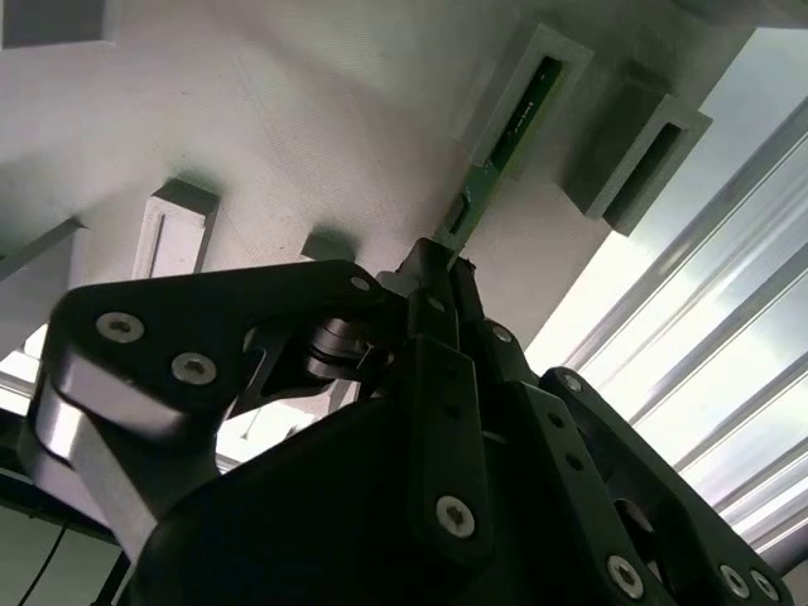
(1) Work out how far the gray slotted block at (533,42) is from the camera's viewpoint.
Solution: I'd estimate 117 millimeters.
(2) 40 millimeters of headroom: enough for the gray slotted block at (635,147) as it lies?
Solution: yes
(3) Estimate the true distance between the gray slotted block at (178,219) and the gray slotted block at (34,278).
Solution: approx 48 millimeters
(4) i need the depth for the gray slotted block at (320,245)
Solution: 163 millimeters, roughly.
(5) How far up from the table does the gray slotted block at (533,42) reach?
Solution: Its top is 22 millimeters up.
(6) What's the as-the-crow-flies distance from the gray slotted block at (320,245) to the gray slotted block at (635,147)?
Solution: roughly 96 millimeters
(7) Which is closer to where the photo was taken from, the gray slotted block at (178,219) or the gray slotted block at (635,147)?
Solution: The gray slotted block at (635,147) is closer to the camera.
